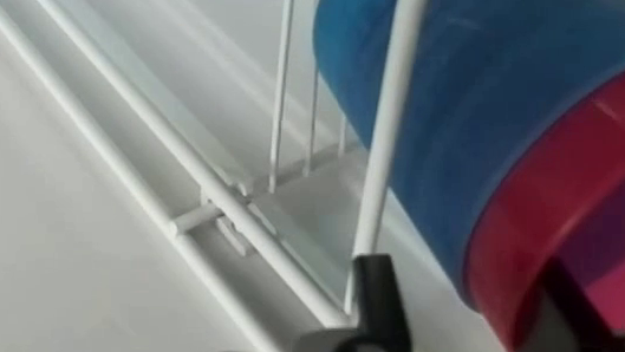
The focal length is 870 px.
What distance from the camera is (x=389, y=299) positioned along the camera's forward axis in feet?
0.481

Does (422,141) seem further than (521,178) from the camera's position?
Yes

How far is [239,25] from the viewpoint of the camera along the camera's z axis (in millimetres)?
350

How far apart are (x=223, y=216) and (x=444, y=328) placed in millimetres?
76

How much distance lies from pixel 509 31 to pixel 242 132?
140mm

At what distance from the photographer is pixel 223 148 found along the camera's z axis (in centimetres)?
29.9

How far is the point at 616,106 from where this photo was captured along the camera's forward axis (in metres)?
0.162

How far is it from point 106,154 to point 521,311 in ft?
0.550

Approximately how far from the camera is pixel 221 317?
24.6cm

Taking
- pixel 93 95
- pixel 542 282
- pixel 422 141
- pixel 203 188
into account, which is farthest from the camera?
pixel 93 95

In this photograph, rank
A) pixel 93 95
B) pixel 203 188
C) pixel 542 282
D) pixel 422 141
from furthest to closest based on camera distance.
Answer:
1. pixel 93 95
2. pixel 203 188
3. pixel 422 141
4. pixel 542 282

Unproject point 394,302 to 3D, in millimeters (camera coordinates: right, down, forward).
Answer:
(14, 22, 146)

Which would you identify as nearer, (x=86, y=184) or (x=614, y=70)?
(x=614, y=70)

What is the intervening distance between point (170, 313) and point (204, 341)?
0.047 ft

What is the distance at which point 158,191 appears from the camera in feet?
0.920

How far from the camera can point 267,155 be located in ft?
0.973

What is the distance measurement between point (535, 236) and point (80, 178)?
171 mm

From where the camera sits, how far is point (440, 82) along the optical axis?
0.185 m

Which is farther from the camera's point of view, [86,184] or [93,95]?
[93,95]

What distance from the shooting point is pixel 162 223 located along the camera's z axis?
0.267 m

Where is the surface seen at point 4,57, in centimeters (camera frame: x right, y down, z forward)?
(-11.6, -4.4, 32.7)

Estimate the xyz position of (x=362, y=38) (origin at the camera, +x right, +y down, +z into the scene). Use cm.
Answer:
(1.2, -3.2, 20.6)

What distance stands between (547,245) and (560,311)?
0.044 feet
